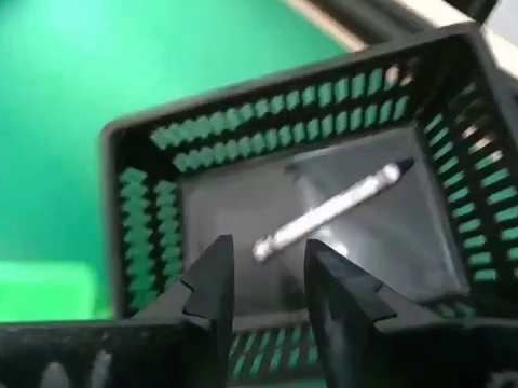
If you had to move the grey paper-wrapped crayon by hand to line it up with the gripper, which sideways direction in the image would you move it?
left
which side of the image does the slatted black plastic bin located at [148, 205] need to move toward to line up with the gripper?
right
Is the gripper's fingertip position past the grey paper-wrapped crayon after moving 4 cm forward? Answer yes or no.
no
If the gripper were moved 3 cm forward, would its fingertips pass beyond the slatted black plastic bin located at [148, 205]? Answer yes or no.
no
